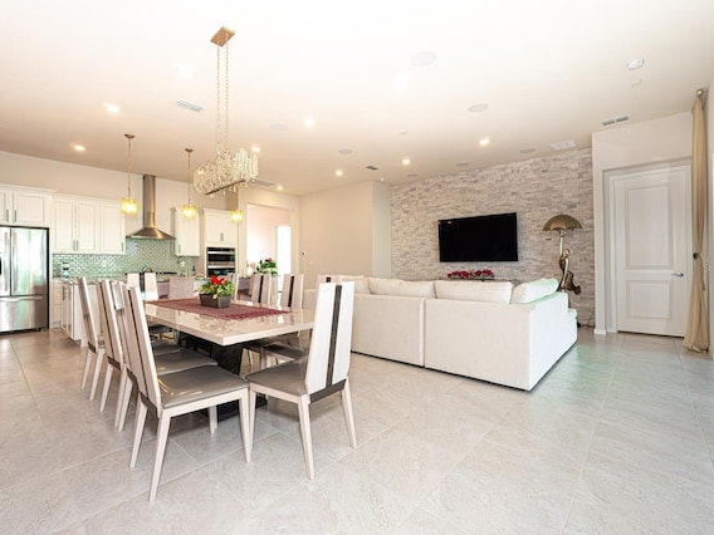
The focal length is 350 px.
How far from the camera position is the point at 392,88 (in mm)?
3700

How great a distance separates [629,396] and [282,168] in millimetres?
5967

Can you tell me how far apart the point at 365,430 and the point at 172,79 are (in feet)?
11.9

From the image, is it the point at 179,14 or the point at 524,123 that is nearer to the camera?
the point at 179,14

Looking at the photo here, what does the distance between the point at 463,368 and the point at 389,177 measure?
204 inches

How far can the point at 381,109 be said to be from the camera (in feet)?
13.8

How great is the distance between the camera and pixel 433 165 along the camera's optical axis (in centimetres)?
667

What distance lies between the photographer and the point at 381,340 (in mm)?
3907

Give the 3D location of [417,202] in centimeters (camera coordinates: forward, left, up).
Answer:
(801, -138, 148)

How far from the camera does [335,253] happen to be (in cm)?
841

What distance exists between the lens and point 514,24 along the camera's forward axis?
9.07 feet

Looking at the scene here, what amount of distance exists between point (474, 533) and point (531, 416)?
4.31ft

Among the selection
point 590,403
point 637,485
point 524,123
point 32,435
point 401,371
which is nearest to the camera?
point 637,485

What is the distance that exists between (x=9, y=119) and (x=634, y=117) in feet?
26.0

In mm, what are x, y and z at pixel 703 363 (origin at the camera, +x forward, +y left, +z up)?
(3738, -3597, -1000)

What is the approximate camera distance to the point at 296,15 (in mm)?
2586

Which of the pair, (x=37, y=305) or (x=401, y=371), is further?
(x=37, y=305)

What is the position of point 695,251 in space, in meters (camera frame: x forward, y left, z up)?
(4.14, -3.90, 0.18)

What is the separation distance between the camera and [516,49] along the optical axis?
121 inches

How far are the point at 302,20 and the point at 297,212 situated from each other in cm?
667

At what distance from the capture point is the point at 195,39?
2813 mm

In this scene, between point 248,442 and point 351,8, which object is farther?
point 351,8

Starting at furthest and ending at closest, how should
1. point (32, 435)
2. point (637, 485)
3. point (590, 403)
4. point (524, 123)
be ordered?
point (524, 123)
point (590, 403)
point (32, 435)
point (637, 485)
